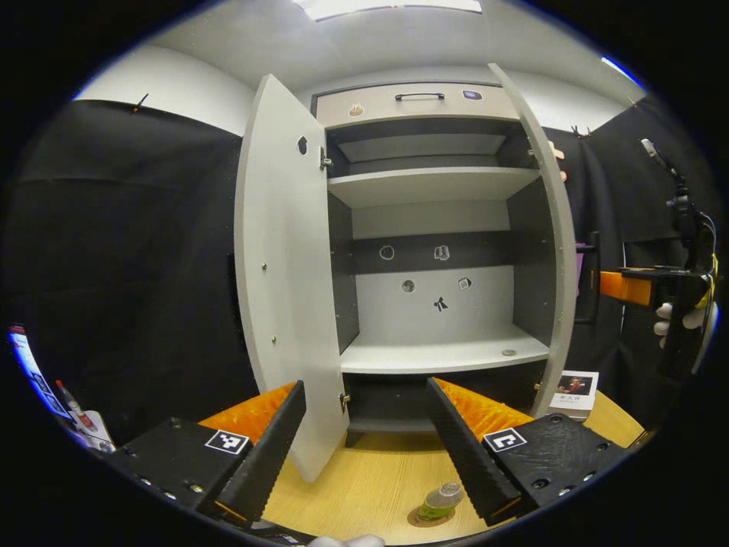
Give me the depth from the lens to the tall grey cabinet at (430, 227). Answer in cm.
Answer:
Somewhere near 66.7 centimeters.
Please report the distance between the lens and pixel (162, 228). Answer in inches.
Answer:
Somewhere near 24.4 inches.
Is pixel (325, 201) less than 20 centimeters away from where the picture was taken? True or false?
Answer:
False
